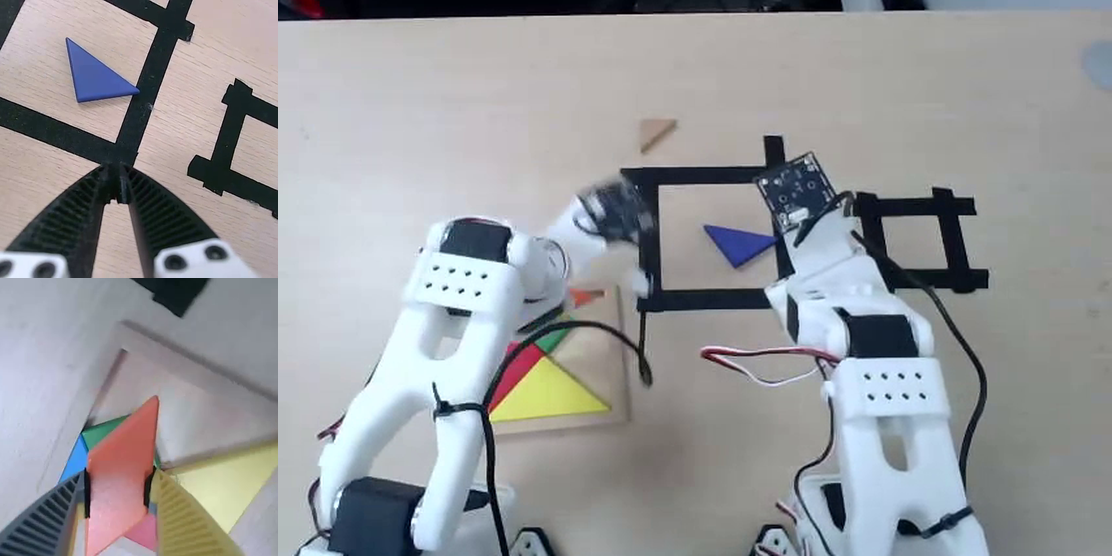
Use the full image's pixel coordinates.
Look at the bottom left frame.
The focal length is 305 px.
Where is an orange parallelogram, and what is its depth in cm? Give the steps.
Position in the image: (125, 456)
Endpoints: (89, 475), (145, 481)
Apparent span = sqrt((145 - 89)**2 + (481 - 475)**2) = 56 px
Physical span ~ 2.3 cm
Depth = focal length * physical span / apparent span = 305 * 2.3 / 56 = 12.5 cm
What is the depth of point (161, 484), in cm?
11.9
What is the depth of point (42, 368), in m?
0.174
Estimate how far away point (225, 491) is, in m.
0.171
